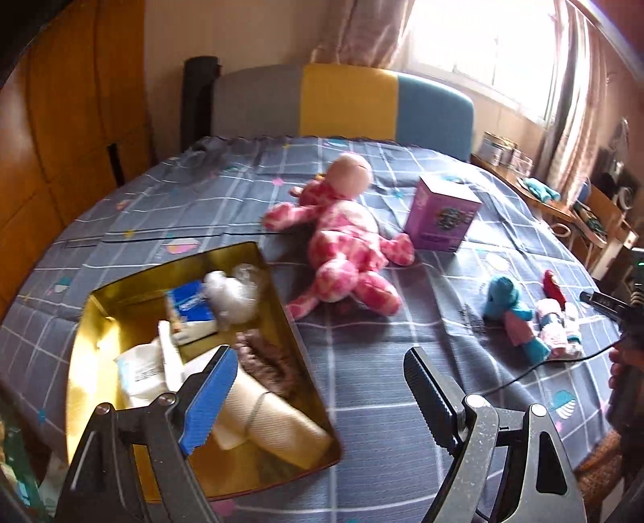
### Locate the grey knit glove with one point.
Not in this picture.

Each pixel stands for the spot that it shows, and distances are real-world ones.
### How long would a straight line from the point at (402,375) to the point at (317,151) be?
64.1 centimeters.

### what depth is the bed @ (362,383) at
23.5 centimeters.

